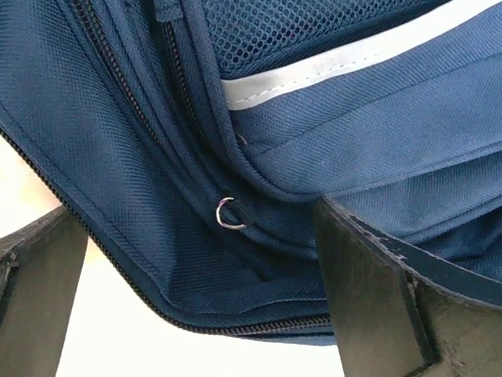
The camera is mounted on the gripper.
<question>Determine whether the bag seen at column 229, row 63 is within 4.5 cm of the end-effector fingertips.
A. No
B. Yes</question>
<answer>A. No</answer>
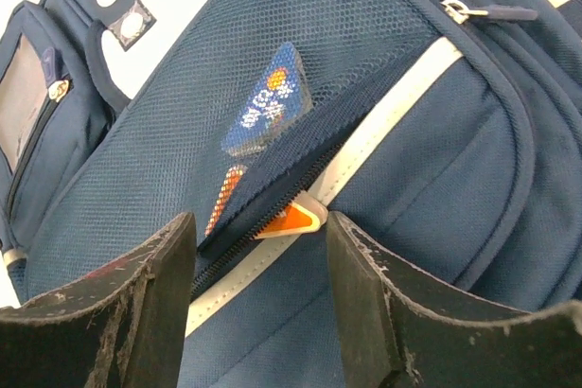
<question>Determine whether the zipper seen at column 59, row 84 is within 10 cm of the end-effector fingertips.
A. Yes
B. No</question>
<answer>B. No</answer>
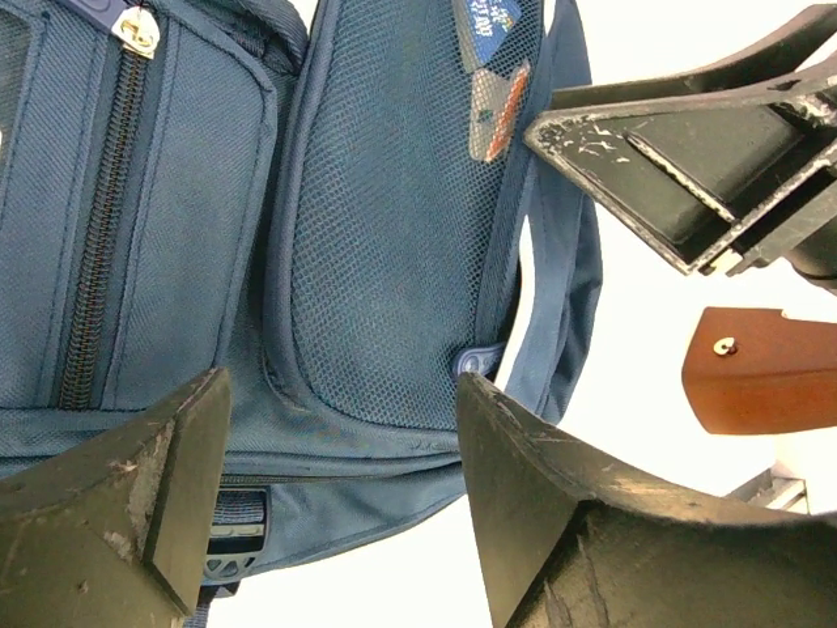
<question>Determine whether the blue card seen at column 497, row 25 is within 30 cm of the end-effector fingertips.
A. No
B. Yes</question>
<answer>B. Yes</answer>
